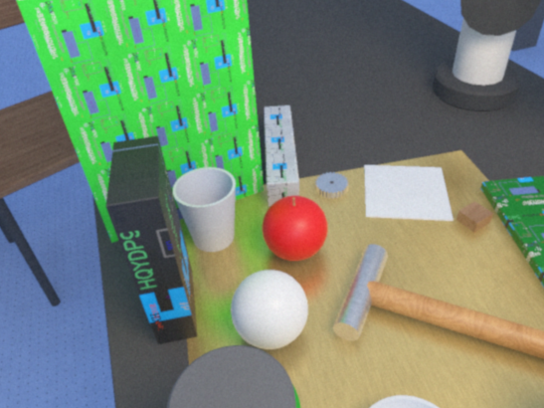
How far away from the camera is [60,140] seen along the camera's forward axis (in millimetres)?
1327

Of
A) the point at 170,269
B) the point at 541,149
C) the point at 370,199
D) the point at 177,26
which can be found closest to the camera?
the point at 170,269

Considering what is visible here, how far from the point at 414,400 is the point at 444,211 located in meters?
0.270

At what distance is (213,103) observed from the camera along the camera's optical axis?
1.752ft

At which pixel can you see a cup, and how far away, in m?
[209,218], 0.522 m

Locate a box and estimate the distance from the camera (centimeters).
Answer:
[151,64], 47.7 centimeters

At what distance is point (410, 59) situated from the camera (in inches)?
36.44

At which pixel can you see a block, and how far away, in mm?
[474, 216], 565 mm

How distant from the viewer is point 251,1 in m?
1.228

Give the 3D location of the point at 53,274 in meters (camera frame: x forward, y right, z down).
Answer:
(1.575, -0.717, 0.229)

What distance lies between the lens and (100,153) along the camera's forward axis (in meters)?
0.512

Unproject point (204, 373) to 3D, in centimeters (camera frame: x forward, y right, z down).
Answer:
(32.0, -4.5, 11.3)

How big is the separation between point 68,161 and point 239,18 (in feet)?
3.056

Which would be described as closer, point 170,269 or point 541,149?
point 170,269

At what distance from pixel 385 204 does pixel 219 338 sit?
0.896 feet

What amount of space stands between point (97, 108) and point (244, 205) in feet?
0.738

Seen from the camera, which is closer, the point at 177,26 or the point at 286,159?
the point at 177,26

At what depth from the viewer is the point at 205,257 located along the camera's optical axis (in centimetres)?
56.3

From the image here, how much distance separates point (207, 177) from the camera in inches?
22.18

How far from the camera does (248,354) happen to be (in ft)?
1.076
